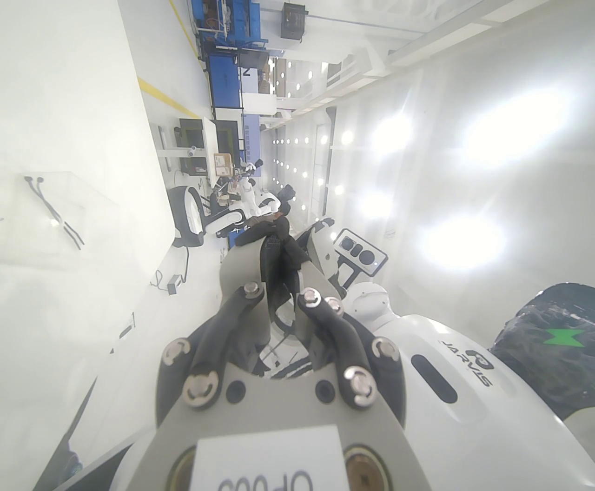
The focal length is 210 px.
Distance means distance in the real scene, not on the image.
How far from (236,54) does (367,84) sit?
304.0 cm

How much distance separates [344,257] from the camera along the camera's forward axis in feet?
0.878

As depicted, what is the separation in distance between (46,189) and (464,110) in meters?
4.636

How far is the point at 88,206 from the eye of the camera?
11.91 inches

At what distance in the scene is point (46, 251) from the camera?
233mm

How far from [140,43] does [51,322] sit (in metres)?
3.111

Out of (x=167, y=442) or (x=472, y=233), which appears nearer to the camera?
(x=167, y=442)

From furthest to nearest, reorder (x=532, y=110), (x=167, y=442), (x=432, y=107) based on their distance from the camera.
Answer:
1. (x=432, y=107)
2. (x=532, y=110)
3. (x=167, y=442)

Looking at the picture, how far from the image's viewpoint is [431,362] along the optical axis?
32.1 centimetres

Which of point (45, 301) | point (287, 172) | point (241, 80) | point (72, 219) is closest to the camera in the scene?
point (45, 301)

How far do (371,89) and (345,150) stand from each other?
1385 millimetres

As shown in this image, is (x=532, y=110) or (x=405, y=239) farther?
(x=405, y=239)

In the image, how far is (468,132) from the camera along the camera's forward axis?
10.242ft

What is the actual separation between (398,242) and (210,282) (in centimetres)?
383.0

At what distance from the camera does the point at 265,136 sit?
21.154ft

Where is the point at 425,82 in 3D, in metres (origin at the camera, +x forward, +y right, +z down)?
(3.738, 2.513, -2.907)

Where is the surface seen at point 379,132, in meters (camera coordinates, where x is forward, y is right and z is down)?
(4.594, 2.070, -2.461)

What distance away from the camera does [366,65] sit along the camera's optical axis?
14.427ft

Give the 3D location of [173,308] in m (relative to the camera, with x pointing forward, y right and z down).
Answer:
(2.331, -1.264, 0.725)

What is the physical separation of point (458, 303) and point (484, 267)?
2.248 ft

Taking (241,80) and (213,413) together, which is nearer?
(213,413)

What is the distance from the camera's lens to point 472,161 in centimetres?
306.2

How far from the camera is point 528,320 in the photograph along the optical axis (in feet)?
1.345
